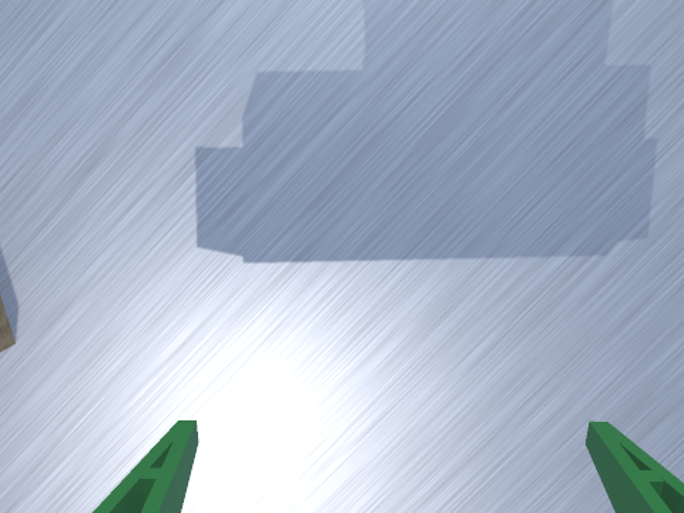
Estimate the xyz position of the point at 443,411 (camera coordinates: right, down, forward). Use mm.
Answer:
(31, 47, 198)

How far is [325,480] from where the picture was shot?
0.199 meters

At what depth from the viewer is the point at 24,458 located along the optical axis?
0.639ft

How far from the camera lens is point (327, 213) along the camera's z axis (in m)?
0.188

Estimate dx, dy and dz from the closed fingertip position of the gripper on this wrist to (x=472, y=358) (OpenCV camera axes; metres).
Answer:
(0.029, -0.004, 0.067)

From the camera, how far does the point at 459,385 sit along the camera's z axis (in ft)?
0.645

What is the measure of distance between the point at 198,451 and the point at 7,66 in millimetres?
124

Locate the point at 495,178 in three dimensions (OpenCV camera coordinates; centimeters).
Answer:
(4.4, -2.2, 18.9)

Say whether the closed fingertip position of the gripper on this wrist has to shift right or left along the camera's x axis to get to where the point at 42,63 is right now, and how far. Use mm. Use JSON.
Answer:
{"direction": "left", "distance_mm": 93}

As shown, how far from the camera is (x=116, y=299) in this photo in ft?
0.622

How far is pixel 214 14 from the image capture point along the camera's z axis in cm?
18.0

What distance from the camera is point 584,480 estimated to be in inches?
7.96

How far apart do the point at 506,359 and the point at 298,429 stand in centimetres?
6.6

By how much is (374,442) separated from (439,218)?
2.77 inches

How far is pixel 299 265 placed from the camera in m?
0.190

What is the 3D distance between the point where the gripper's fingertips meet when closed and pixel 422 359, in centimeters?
6.8

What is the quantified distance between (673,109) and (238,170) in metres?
0.125

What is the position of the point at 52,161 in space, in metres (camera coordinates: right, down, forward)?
(-0.082, -0.027, 0.184)

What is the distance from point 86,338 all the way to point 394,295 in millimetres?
92

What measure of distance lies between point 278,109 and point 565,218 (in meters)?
0.089

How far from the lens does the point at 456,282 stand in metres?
0.192
